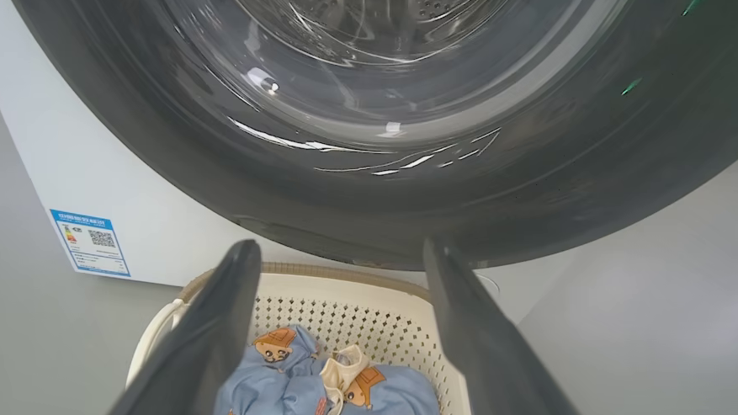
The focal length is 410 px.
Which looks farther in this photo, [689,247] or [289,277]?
[689,247]

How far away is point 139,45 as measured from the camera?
27.2 cm

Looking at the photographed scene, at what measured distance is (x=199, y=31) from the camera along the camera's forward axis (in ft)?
0.961

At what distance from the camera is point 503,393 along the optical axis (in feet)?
0.246

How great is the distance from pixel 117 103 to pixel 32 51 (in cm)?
8.4

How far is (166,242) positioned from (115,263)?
0.081m

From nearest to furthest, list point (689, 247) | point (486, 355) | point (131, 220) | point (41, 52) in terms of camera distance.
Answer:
point (486, 355) → point (41, 52) → point (131, 220) → point (689, 247)

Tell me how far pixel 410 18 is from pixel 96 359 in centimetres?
47.4

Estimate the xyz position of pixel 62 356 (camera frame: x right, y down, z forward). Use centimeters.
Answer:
(-33.3, 16.3, 44.5)

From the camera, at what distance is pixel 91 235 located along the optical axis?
43.7cm

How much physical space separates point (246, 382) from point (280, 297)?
0.087 meters

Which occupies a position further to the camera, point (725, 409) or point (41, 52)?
point (725, 409)

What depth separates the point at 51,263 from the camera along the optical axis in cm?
51.4

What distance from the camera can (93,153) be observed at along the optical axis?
36.1cm

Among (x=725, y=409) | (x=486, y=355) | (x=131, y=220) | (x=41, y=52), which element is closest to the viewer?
(x=486, y=355)

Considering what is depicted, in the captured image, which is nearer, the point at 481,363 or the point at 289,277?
the point at 481,363

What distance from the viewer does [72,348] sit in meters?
0.451

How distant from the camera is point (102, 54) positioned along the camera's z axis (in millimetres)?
268

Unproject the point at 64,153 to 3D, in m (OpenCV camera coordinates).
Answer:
(-0.277, -0.048, 0.362)

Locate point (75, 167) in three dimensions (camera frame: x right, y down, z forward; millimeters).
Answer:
(-273, -37, 372)

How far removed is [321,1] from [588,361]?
22.38 inches

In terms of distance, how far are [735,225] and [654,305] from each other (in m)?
0.416

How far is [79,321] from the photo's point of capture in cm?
47.3
